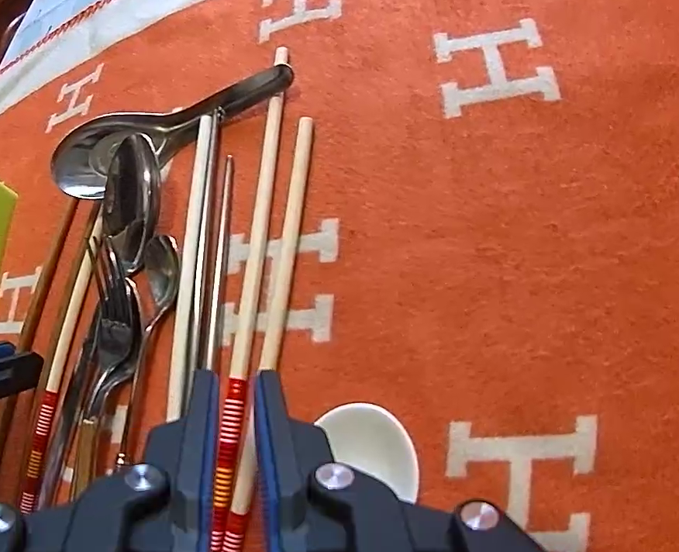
- Depth to the spot at (x=576, y=230), please. Tell me briefly.
- Roughly 138 millimetres from the viewpoint.
- Is the white spoon @ (x=374, y=446) nearer the camera than the spot at (x=454, y=216) is? Reply YES or NO.
- YES
- The red-banded chopstick @ (x=257, y=260) or the spot at (x=276, y=517), which one's closer? Tell me briefly.
- Going with the spot at (x=276, y=517).
